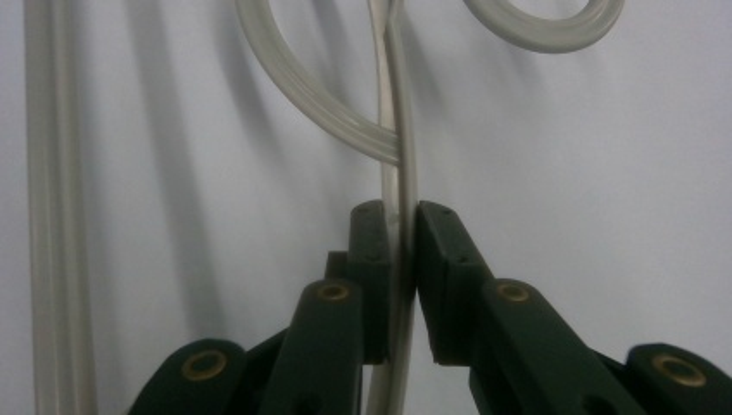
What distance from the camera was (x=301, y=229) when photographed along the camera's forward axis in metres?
0.137

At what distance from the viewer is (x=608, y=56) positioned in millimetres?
184

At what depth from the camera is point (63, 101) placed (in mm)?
104

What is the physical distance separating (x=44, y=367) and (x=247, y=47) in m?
0.118

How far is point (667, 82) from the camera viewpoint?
0.190m

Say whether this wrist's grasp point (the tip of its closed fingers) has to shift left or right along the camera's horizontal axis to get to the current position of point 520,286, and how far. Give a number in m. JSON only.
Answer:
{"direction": "right", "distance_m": 0.021}

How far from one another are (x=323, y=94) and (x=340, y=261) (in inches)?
1.67

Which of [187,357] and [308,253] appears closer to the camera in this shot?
[187,357]

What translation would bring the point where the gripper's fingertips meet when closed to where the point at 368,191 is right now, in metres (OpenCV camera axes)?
(-0.008, -0.013, 0.032)

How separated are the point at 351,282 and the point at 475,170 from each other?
4.07 inches

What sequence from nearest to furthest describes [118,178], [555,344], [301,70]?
1. [555,344]
2. [301,70]
3. [118,178]

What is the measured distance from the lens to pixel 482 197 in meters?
0.155

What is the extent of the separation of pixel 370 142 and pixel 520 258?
0.311 ft

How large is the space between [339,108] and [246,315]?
7.8cm

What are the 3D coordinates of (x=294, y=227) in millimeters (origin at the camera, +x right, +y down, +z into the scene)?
(-26, 7, 136)

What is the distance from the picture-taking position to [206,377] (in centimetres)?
5.2

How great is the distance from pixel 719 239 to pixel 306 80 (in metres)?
0.209

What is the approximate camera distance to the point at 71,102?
0.352 ft

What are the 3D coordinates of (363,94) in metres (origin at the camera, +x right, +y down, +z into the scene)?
(-0.001, -0.045, 0.151)

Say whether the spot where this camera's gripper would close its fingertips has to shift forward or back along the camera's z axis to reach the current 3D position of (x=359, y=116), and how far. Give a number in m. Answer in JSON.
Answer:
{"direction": "back", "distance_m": 0.018}

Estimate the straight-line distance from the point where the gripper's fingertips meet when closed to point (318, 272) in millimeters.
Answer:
38

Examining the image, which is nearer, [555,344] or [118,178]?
[555,344]

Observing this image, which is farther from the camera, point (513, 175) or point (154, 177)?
point (513, 175)

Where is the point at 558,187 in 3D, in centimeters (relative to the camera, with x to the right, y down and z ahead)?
(8.5, -0.9, 16.4)

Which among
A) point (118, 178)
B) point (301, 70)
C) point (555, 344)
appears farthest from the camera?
point (118, 178)

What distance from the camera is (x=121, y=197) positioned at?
0.125 meters

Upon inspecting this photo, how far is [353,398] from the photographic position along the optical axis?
4.7 centimetres
